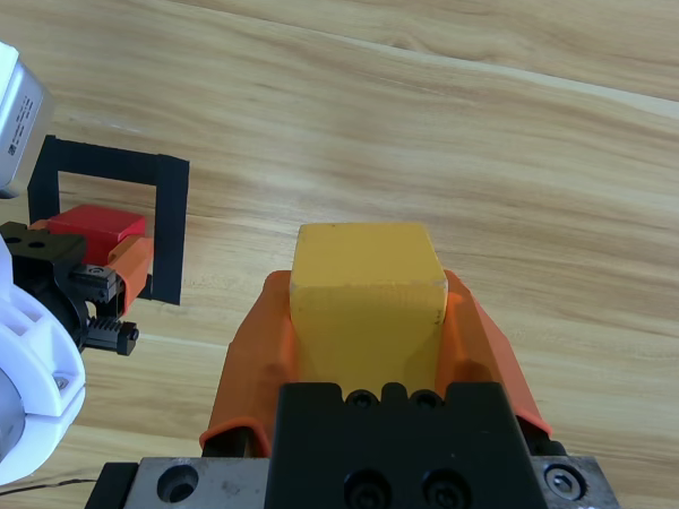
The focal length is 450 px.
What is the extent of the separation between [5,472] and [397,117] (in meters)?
0.256

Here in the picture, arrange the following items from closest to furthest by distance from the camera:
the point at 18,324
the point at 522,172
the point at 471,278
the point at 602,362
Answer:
the point at 18,324 < the point at 522,172 < the point at 471,278 < the point at 602,362

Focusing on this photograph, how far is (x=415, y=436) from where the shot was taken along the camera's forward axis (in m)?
0.072

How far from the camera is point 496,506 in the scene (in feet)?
0.201

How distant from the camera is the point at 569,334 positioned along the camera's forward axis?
1.069ft

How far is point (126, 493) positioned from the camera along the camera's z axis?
0.075 m

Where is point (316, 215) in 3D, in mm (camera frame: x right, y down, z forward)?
(-15, -26, 294)

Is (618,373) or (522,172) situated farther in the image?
(618,373)

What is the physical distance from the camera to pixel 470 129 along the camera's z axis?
27.6cm

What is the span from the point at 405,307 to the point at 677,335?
1.053ft

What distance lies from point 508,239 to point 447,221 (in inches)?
1.77

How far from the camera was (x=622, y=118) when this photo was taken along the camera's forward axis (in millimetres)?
274

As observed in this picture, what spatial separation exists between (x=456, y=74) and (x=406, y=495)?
25.5 cm

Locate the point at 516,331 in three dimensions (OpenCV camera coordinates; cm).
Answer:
(13.1, 5.7, 32.5)

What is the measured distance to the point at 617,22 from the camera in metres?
0.256

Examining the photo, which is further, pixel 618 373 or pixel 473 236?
pixel 618 373

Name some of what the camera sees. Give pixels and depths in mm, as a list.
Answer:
- red cube (94, 224): 255 mm
- yellow cube (367, 286): 115 mm

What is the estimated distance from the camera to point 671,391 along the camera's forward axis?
344mm
